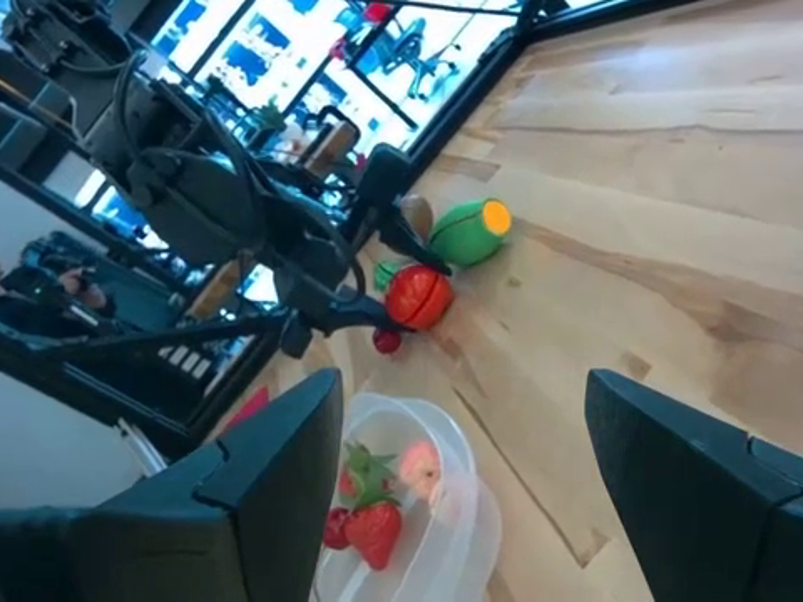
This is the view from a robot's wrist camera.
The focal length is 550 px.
distance gripper fingertips→the toy fruit at (420, 290)? Roughly is fine.
13 inches

